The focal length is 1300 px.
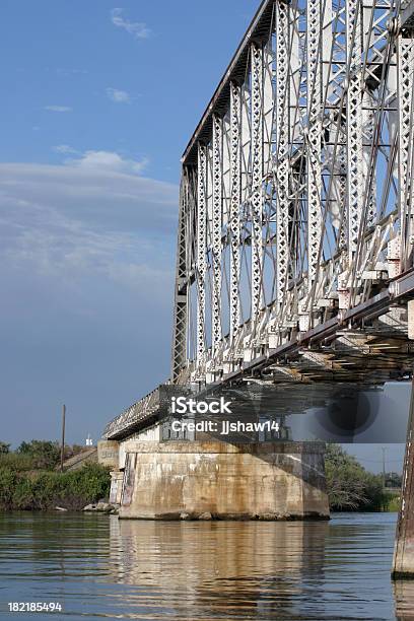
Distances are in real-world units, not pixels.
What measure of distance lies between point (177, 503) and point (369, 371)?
23.4m

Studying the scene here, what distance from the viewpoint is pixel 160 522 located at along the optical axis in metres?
63.2

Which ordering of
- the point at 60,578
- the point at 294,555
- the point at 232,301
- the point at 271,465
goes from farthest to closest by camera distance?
the point at 271,465 > the point at 232,301 > the point at 294,555 > the point at 60,578

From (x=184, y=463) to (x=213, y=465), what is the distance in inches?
58.3

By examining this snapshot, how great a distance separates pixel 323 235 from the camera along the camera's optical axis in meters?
37.2

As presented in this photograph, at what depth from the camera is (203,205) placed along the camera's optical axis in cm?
6719

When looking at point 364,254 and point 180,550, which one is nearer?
point 364,254

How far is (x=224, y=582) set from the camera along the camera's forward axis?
27.5 m

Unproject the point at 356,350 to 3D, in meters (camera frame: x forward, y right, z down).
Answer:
(37.19, 4.28, 1.15)

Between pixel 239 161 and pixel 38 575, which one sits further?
pixel 239 161

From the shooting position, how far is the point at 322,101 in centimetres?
3853

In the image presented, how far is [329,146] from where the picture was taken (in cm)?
4506

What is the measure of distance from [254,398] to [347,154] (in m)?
27.1

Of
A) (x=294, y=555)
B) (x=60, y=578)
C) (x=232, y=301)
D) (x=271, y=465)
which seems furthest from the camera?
(x=271, y=465)

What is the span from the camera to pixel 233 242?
54.7 m

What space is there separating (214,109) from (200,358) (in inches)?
465

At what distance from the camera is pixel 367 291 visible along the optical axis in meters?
30.9

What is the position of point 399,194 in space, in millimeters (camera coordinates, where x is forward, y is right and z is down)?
(28984, 4289, -2592)

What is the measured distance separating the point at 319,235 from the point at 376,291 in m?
6.89

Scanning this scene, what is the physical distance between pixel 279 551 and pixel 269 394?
1742 centimetres

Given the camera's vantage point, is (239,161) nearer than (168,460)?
Yes

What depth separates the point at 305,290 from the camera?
39.4 meters

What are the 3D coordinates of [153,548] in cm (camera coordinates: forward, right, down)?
(4056, -166, 743)
